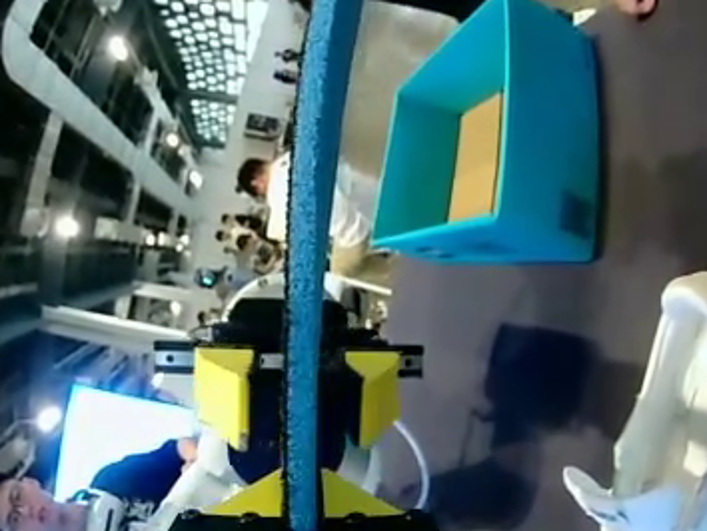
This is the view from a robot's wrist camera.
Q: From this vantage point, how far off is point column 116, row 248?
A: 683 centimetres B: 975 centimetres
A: A: 683 centimetres
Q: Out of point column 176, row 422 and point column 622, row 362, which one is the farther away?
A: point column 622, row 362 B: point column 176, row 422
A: B: point column 176, row 422
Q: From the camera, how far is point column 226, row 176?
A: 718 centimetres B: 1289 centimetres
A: A: 718 centimetres
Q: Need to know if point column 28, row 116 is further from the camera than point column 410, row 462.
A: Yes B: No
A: A: Yes
